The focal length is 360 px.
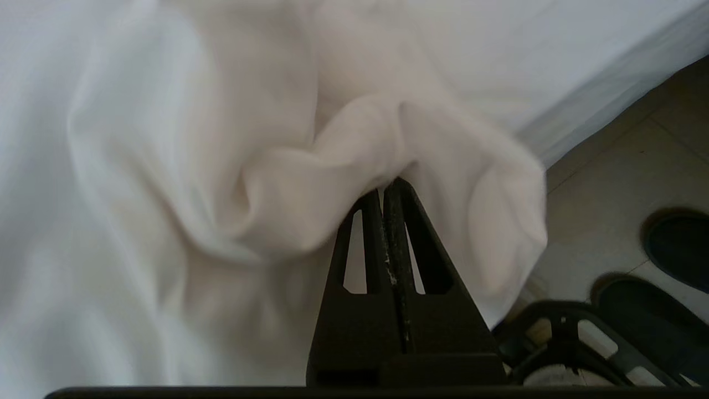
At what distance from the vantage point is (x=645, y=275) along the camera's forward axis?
0.752 meters

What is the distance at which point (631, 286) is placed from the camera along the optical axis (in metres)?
0.719
